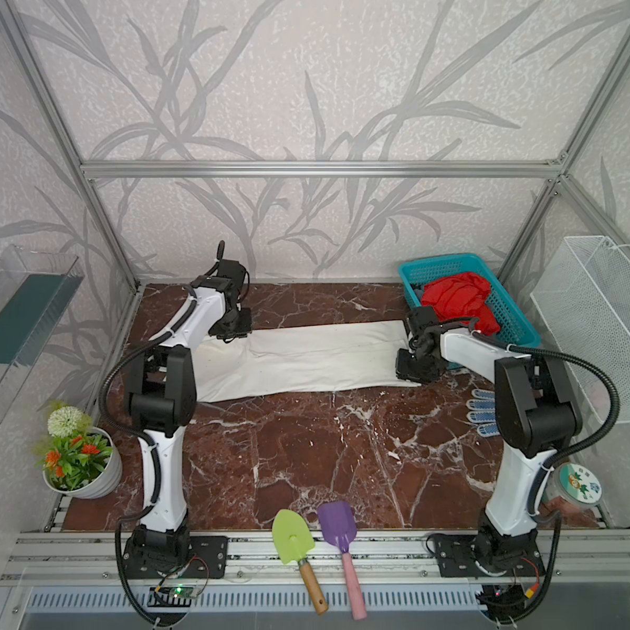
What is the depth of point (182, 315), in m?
0.649
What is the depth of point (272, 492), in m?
0.838
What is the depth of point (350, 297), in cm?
120.3
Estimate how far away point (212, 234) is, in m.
1.153
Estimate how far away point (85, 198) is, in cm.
100.6
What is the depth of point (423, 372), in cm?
88.7
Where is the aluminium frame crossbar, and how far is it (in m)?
(90, 170), 0.958 m
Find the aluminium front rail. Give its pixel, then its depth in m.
(37, 557), 0.765 m
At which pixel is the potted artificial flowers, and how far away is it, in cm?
(77, 459), 71.5 cm
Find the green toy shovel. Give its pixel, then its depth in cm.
(292, 539), 75.9 cm
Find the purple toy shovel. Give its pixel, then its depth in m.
(338, 522), 0.783 m
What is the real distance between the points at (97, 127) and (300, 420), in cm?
84.3
